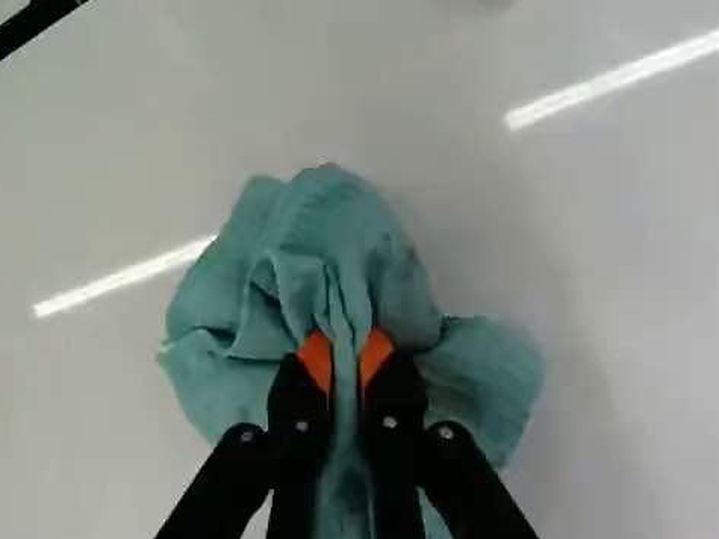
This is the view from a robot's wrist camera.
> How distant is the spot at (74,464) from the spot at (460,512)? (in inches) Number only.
10.4
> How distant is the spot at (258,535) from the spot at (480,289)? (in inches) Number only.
7.8
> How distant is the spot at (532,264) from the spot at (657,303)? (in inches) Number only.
2.5
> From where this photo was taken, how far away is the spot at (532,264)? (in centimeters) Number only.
20.5
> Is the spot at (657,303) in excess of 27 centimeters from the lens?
no
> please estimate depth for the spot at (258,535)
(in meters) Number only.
0.212
